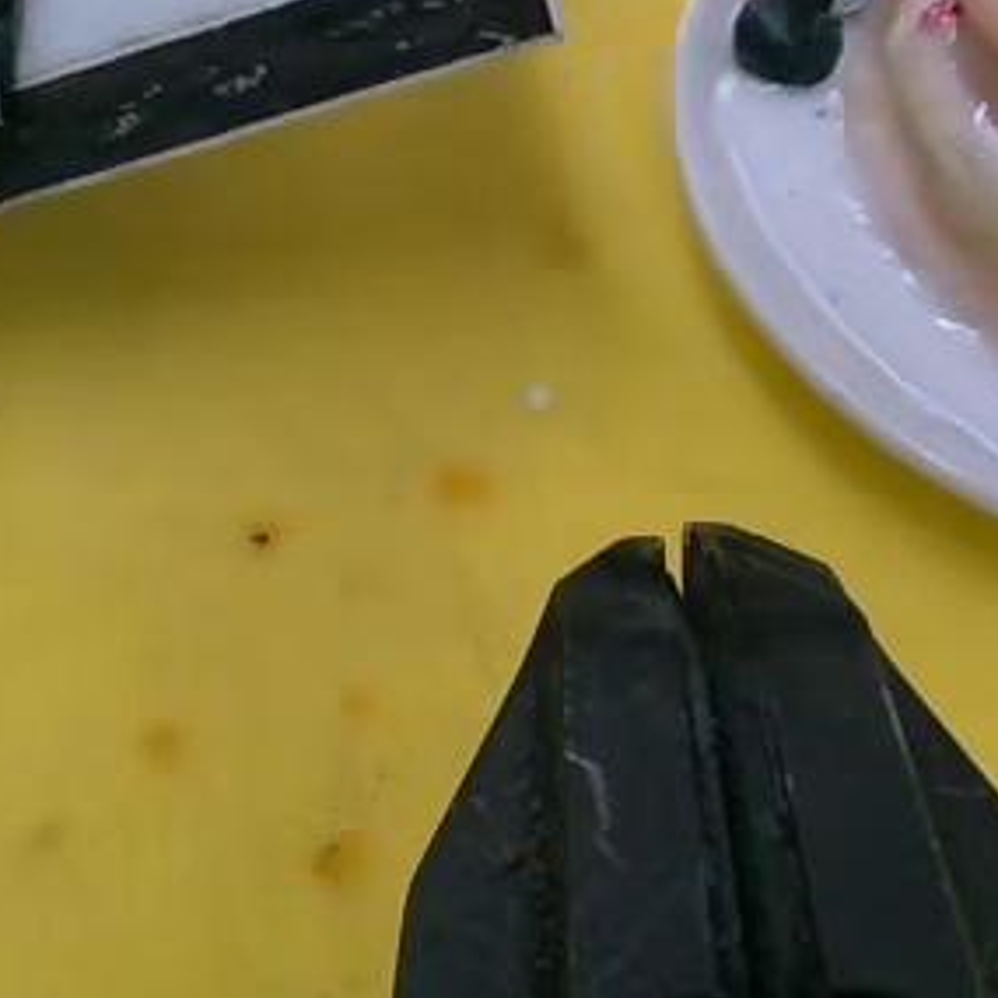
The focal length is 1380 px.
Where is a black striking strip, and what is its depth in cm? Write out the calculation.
Location: (474, 1)
Edges: (143, 50), (173, 147)
Size in pixels = √((173 − 143)² + (147 − 50)²) = 102 px
Actual size ≈ 1.0 cm
Distance from the camera = focal length × actual size / size in pixels = 1380 × 1.0 / 102 = 13.5 cm
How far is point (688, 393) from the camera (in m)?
0.173
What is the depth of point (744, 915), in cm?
6.5
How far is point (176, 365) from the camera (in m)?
0.164
